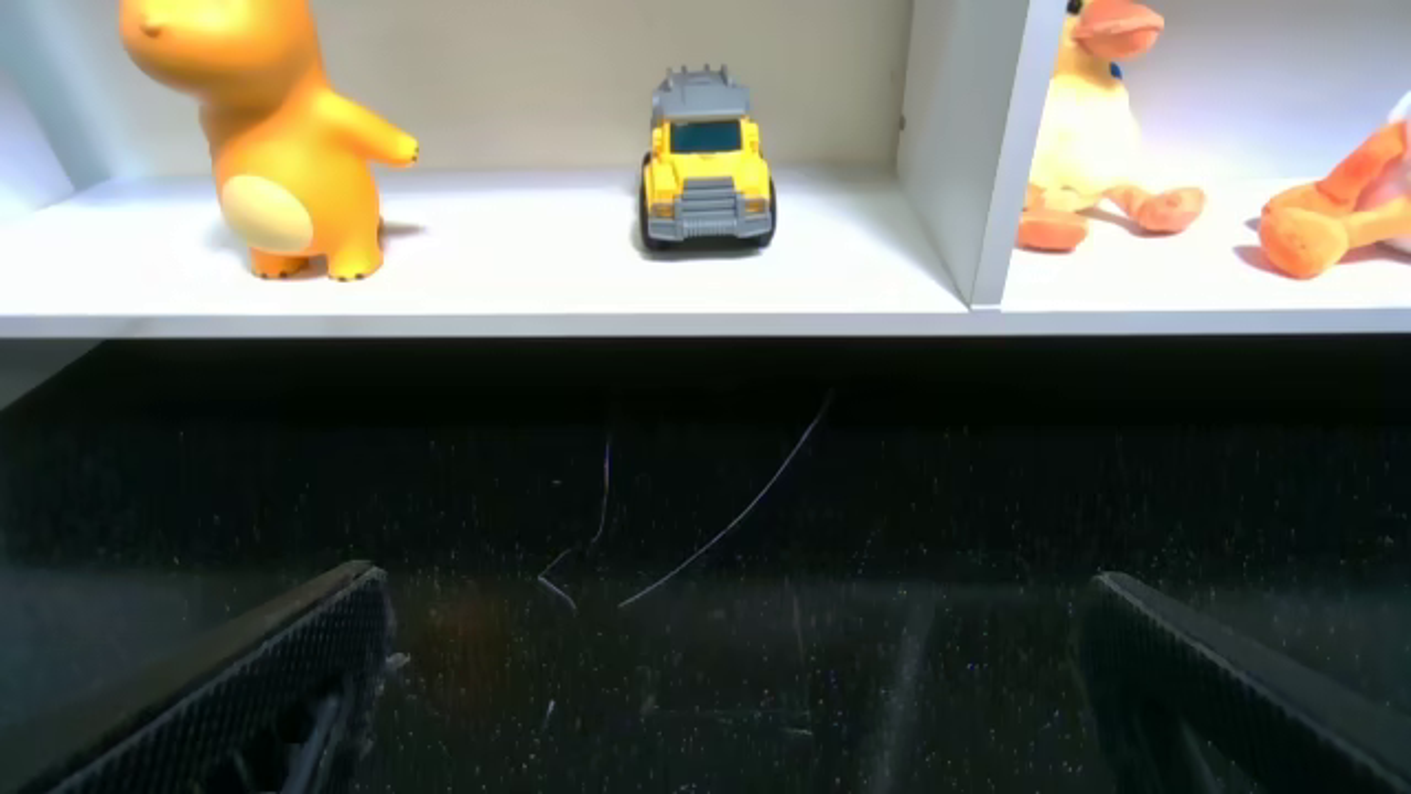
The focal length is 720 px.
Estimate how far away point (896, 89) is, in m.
0.42
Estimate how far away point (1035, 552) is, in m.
0.31
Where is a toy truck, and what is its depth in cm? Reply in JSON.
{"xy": [708, 186], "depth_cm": 31.6}
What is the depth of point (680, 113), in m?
0.32
